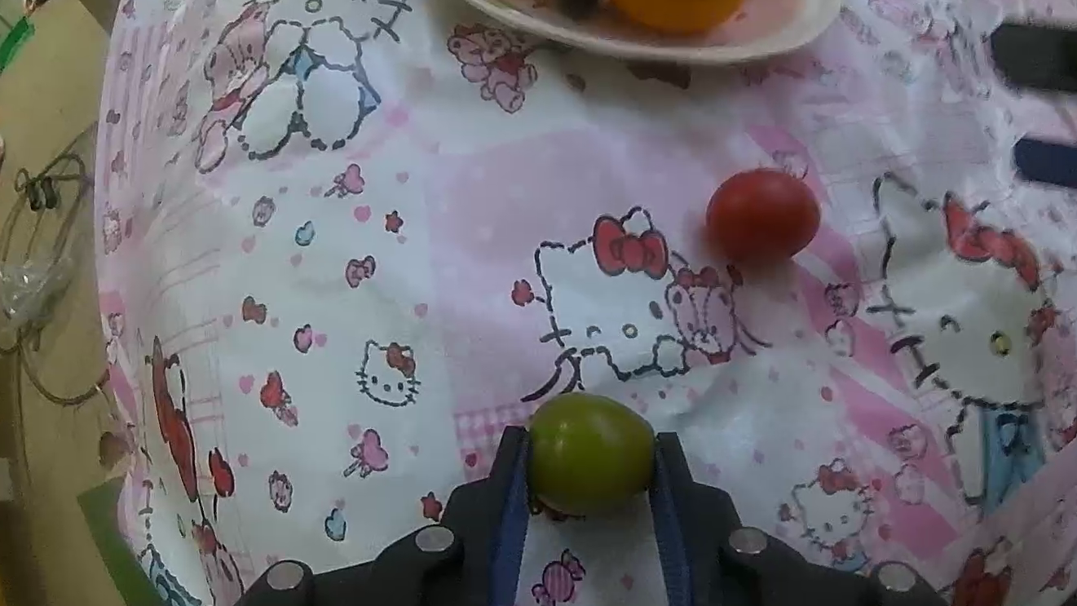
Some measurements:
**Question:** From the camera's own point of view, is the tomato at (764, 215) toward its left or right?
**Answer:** Right

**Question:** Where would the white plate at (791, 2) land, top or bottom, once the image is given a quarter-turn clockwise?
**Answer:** Bottom

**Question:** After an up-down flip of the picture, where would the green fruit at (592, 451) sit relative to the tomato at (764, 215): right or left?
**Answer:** Left

